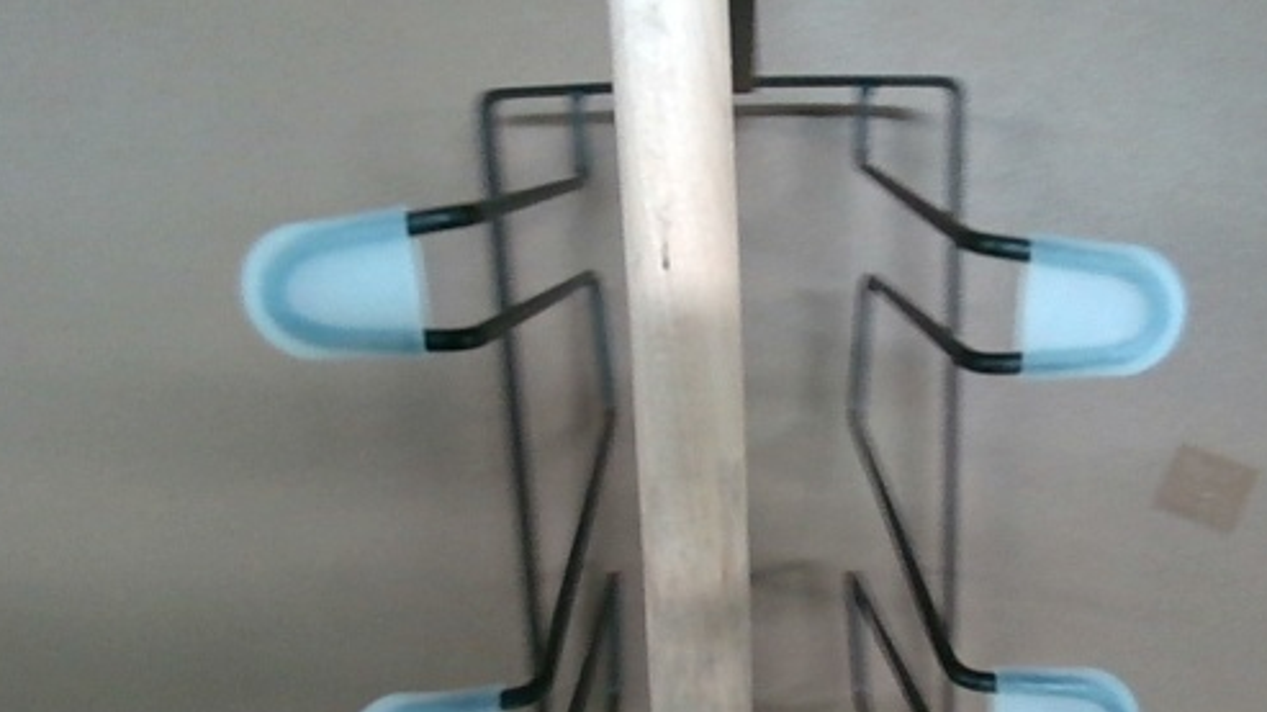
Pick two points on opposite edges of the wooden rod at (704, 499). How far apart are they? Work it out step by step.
Physical size ≈ 1.4 cm
Endpoints: (642, 503), (747, 497)
Apparent size = √((747 - 642)² + (503 - 497)²) = 105 px
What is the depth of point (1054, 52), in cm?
30.0
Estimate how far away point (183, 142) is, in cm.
29.7
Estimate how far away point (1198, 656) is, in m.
0.337
